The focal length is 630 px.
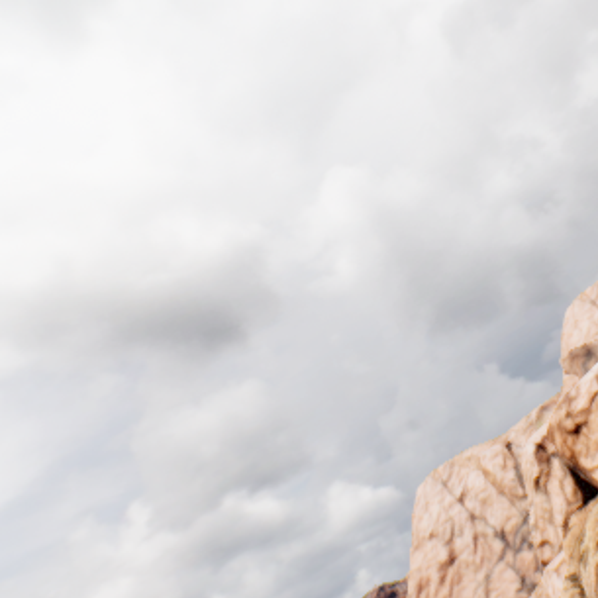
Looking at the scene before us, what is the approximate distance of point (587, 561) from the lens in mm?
56616

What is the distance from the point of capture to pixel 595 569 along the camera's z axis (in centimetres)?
5549

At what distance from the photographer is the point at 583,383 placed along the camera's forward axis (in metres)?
74.5

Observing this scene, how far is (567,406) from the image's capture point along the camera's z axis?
75154mm
